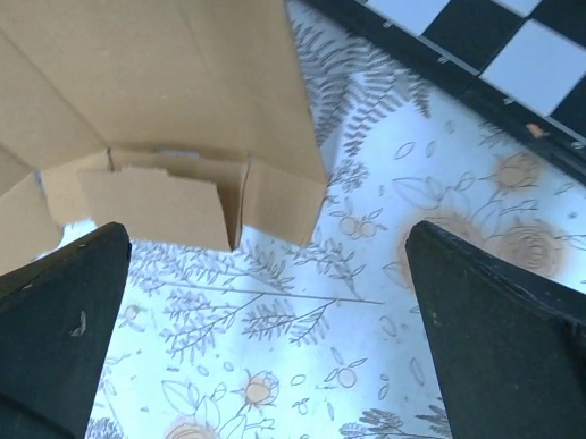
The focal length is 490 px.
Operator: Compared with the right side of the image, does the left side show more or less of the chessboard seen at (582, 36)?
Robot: less
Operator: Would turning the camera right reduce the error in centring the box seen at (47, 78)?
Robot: no
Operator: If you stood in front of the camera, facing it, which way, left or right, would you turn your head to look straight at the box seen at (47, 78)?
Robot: right
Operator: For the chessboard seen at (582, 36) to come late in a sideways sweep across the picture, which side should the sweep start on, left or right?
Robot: left
